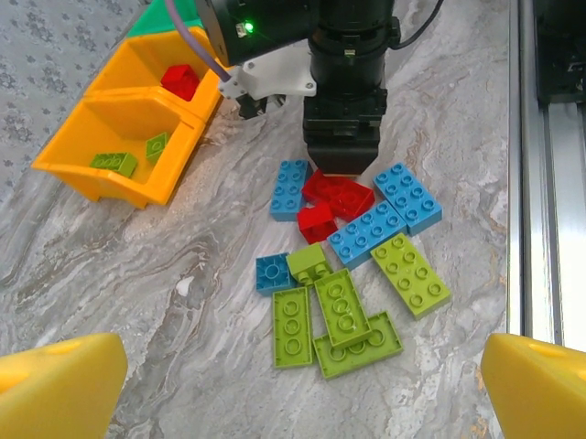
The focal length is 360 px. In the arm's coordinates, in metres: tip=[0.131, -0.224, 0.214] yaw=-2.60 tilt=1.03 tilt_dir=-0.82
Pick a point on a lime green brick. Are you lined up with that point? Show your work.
Lime green brick: at (422, 290)
Spot straight below the gripper: (397, 408)
Error right in the image ≈ 0.032 m
Error up in the image ≈ 0.079 m
Image right, in the arm's axes = (cos(yaw), sin(yaw)) = (cos(-2.60), sin(-2.60)) = (-0.857, -0.516)
Image up, in the arm's axes = (-sin(yaw), cos(yaw)) = (0.516, -0.857)
Move = error right × image right + error up × image up = 0.032 × (-0.857, -0.516) + 0.079 × (0.516, -0.857) = (0.013, -0.084) m
Goal = tip + move = (0.131, -0.224) + (0.013, -0.084) = (0.144, -0.308) m
Length of the move = √(0.013² + (-0.084)²) = 0.085 m
Lined up (within 0.02 m)? 0.085 ≥ 0.02, so no
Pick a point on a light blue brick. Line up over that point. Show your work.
Light blue brick: at (287, 201)
Spot straight below the gripper: (397, 408)
Error right in the image ≈ -0.077 m
Error up in the image ≈ 0.182 m
Image right, in the arm's axes = (cos(yaw), sin(yaw)) = (cos(-2.60), sin(-2.60)) = (-0.857, -0.516)
Image up, in the arm's axes = (-sin(yaw), cos(yaw)) = (0.516, -0.857)
Move = error right × image right + error up × image up = -0.077 × (-0.857, -0.516) + 0.182 × (0.516, -0.857) = (0.160, -0.116) m
Goal = tip + move = (0.131, -0.224) + (0.160, -0.116) = (0.291, -0.340) m
Length of the move = √(0.160² + (-0.116)²) = 0.198 m
Lined up to begin with (within 0.02 m)? 0.198 ≥ 0.02, so no
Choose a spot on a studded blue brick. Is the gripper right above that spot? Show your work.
Studded blue brick: at (352, 242)
Spot straight below the gripper: (397, 408)
Error right in the image ≈ -0.018 m
Error up in the image ≈ 0.127 m
Image right, in the arm's axes = (cos(yaw), sin(yaw)) = (cos(-2.60), sin(-2.60)) = (-0.857, -0.516)
Image up, in the arm's axes = (-sin(yaw), cos(yaw)) = (0.516, -0.857)
Move = error right × image right + error up × image up = -0.018 × (-0.857, -0.516) + 0.127 × (0.516, -0.857) = (0.081, -0.100) m
Goal = tip + move = (0.131, -0.224) + (0.081, -0.100) = (0.212, -0.324) m
Length of the move = √(0.081² + (-0.100)²) = 0.129 m
Lined up (within 0.02 m)? 0.129 ≥ 0.02, so no
